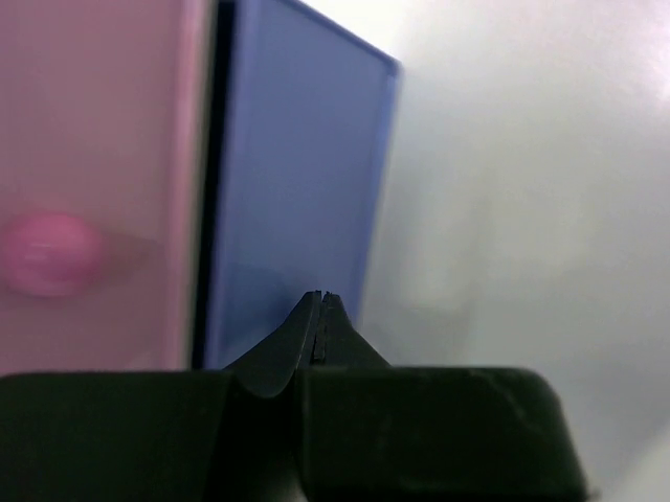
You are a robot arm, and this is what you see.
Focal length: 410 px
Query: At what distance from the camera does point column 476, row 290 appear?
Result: 5.9 inches.
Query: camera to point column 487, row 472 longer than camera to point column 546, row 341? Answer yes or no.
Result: No.
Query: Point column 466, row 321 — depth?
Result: 6.0 inches.
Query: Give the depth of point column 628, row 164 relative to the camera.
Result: 4.7 inches.
